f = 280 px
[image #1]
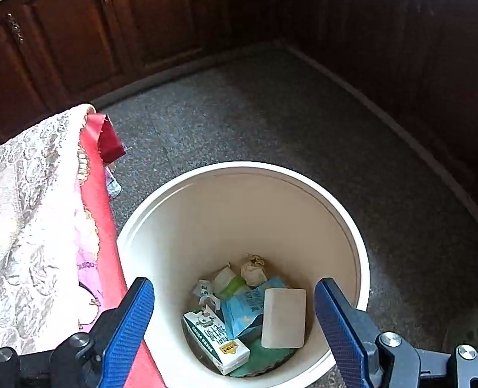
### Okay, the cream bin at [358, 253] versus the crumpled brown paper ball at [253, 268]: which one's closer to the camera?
the cream bin

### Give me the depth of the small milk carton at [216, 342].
about 37.7 cm

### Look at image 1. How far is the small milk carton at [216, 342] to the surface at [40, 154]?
about 34.9 cm

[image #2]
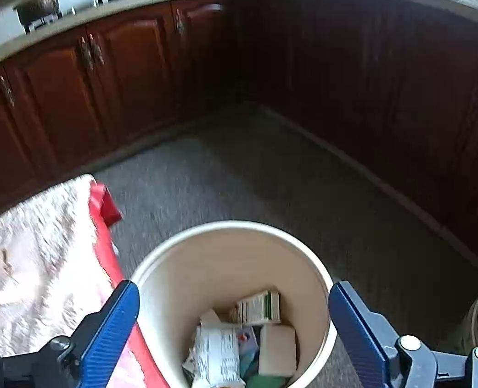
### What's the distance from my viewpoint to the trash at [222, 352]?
about 40.5 cm

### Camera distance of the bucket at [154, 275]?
about 36.8 cm

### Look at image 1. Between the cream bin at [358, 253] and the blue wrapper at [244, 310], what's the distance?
about 23.2 cm

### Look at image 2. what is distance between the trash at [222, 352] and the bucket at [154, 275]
about 17.5 cm

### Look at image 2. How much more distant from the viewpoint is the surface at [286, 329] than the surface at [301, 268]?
about 8.4 cm

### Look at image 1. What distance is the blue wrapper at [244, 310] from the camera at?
about 40.1 cm

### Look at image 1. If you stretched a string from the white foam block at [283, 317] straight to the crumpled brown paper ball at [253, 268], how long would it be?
about 10.5 cm

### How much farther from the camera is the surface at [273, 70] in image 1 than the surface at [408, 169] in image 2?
42.8 cm

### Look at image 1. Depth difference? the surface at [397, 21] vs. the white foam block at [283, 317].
about 28.5 cm

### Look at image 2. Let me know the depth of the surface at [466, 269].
about 69.7 cm

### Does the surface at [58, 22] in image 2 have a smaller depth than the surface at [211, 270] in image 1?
no

